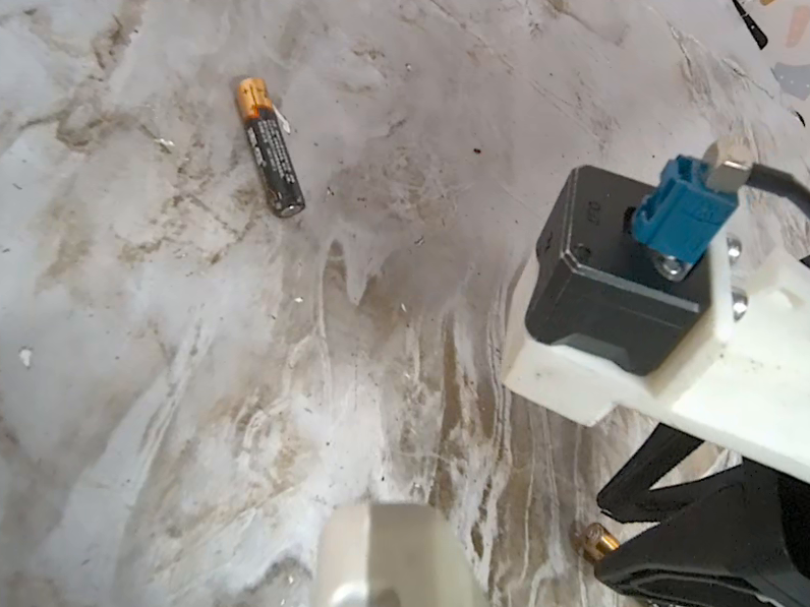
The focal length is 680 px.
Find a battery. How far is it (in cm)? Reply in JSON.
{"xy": [257, 112], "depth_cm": 21.6}
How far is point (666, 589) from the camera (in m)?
0.219
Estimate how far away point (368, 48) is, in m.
0.272
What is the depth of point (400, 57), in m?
0.282
